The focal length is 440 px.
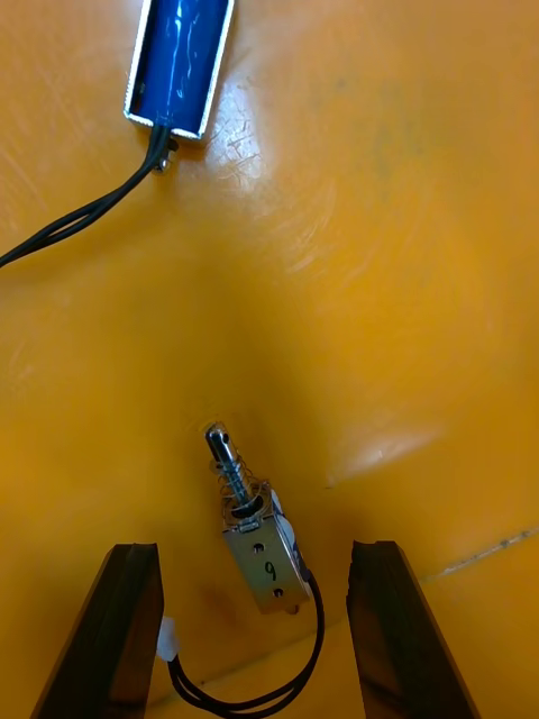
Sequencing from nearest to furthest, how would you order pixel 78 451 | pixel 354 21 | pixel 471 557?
pixel 354 21 < pixel 78 451 < pixel 471 557

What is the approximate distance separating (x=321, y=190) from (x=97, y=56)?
0.055 m

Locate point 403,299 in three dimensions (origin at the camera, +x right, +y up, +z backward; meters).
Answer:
(0.036, 0.012, -0.110)

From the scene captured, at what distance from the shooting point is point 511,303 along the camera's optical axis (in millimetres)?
113

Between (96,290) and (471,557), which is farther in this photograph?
(471,557)

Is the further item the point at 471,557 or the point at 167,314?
the point at 471,557

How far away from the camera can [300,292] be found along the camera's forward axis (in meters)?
0.108

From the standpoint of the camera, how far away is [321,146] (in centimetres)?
9.9

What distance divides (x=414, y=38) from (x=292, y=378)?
8.1cm

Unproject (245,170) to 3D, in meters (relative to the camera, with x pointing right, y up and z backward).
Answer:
(-0.003, 0.040, -0.099)

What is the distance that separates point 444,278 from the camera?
11.0 centimetres

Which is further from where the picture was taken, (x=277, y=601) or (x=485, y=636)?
(x=485, y=636)

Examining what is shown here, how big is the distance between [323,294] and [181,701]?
0.139m

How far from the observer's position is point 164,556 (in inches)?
4.96

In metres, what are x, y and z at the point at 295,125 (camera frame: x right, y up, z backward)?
(0.008, 0.049, -0.097)

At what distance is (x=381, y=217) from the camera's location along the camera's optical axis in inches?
4.10

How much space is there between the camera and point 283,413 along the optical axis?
116mm

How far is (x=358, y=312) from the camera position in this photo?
0.110m

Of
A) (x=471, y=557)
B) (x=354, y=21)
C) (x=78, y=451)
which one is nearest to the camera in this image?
(x=354, y=21)

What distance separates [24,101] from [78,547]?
11.2 centimetres

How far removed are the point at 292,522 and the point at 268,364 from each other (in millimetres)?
48

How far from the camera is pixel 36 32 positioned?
8.8 centimetres

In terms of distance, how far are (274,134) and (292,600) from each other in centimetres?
11.3
